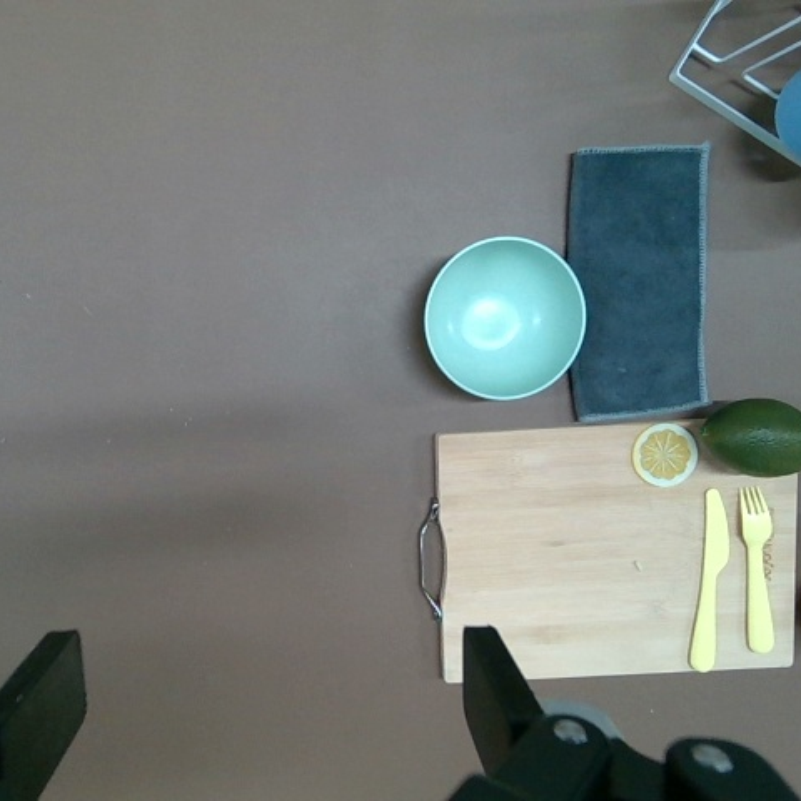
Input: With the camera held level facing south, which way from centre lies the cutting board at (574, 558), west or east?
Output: West.
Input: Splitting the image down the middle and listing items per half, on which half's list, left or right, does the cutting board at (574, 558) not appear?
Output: Left.
